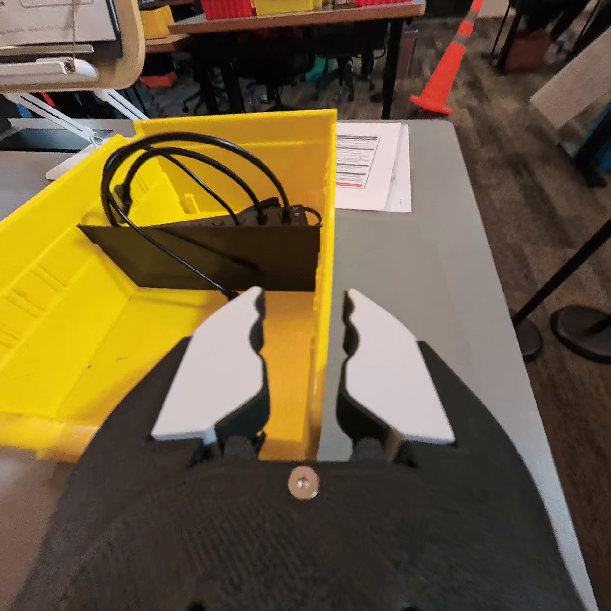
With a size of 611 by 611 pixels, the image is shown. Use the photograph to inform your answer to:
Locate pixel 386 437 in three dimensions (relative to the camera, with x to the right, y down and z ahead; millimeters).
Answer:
(21, 34, 66)

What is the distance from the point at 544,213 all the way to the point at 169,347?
192.5 centimetres

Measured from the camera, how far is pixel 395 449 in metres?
0.07

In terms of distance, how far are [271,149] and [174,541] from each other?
0.998ft

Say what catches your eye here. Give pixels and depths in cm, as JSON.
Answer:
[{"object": "black hub", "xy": [264, 216], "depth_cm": 22.4}, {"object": "black divider", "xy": [215, 258], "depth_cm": 21.5}, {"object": "grey table", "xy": [413, 281], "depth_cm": 24.7}, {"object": "yellow bin", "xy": [66, 331], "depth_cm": 19.9}]

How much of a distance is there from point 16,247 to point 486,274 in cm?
37.4

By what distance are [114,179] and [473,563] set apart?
32.9cm

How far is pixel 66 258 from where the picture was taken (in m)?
0.20

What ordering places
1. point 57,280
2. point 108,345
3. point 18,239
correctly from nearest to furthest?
point 18,239
point 57,280
point 108,345

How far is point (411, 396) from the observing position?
0.240 ft

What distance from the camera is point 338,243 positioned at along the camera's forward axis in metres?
0.29

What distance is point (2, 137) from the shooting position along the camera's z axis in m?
0.58

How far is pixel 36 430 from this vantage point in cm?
13.5

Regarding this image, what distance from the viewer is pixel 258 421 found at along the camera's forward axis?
0.249 feet

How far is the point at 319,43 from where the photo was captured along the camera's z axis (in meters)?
1.30

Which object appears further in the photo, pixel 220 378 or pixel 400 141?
pixel 400 141

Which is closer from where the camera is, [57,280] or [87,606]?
[87,606]

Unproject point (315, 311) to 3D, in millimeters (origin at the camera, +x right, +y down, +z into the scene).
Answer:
(5, 3, 133)
